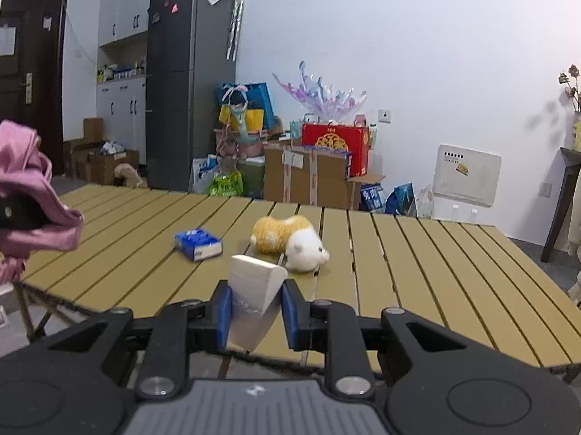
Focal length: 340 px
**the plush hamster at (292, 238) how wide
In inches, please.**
2.5 in

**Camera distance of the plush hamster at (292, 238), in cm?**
51.9 cm

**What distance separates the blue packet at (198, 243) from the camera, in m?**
0.528 m

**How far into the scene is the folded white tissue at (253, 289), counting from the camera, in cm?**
13.5 cm

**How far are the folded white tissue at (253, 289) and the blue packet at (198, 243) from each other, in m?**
0.405 m

